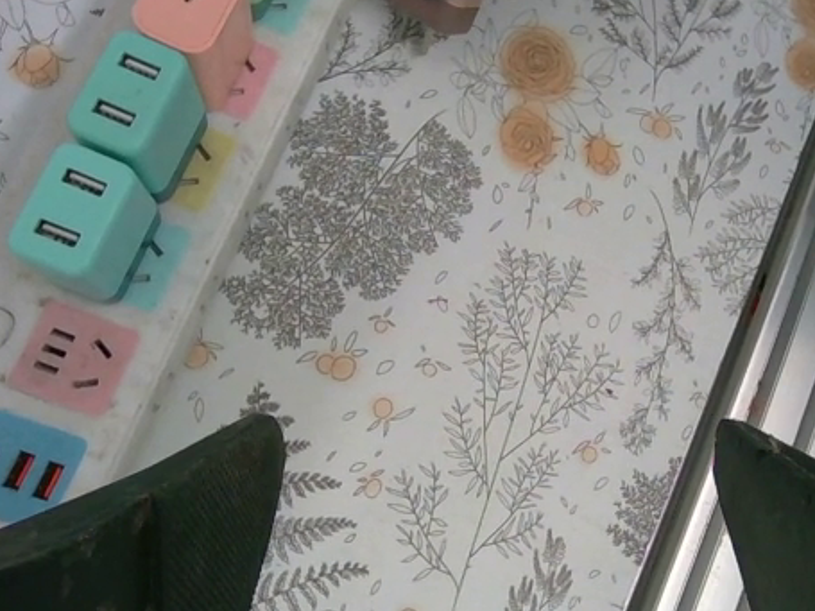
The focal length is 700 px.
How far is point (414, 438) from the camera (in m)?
0.30
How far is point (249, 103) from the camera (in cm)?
27.8
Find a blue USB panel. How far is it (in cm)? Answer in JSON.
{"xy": [13, 459], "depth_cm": 24.0}
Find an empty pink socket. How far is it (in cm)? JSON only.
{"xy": [76, 352], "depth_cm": 25.0}
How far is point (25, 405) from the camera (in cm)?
24.3
